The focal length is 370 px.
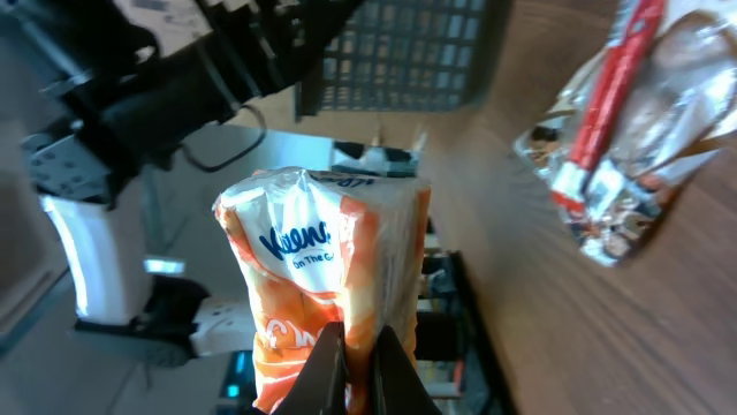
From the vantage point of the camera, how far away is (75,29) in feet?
0.77

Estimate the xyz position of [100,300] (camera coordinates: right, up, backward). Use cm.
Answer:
(-27.5, -9.8, -38.4)

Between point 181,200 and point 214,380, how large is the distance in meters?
1.76

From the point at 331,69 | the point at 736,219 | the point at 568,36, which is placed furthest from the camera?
the point at 331,69

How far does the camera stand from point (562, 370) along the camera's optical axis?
0.32 m

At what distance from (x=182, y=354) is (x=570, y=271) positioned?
0.42 m

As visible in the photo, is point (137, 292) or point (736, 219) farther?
point (137, 292)

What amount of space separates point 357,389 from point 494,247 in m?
0.43

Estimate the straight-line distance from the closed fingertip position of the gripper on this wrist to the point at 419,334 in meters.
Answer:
0.41

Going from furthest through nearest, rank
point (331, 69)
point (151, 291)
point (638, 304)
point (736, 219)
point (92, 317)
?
point (331, 69), point (151, 291), point (92, 317), point (638, 304), point (736, 219)

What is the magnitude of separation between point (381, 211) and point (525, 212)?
37.5 cm

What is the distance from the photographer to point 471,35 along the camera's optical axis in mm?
500

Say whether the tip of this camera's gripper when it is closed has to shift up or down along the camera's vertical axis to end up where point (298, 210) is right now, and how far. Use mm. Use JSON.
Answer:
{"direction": "up", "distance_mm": 34}

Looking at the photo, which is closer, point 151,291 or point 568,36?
point 568,36

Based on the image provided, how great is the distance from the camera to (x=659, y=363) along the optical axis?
234mm

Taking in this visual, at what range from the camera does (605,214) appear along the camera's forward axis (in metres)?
0.26

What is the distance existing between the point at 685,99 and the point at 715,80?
1.5cm

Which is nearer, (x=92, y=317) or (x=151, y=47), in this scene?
(x=151, y=47)

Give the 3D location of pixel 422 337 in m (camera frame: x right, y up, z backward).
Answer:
(0.073, -0.168, -0.477)

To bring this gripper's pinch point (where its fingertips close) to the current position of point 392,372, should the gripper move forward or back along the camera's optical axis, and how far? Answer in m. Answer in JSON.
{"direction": "back", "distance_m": 0.027}

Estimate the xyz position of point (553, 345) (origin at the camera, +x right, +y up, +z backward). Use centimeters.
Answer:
(17.2, -12.8, -34.0)

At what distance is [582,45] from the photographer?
348mm

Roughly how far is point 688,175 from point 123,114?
1.240 ft

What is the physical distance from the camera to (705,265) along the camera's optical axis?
21.3 cm

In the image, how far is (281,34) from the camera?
240 mm

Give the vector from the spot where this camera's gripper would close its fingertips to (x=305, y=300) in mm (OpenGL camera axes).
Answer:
(-16, 10, -4)

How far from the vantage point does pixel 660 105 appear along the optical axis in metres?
0.23
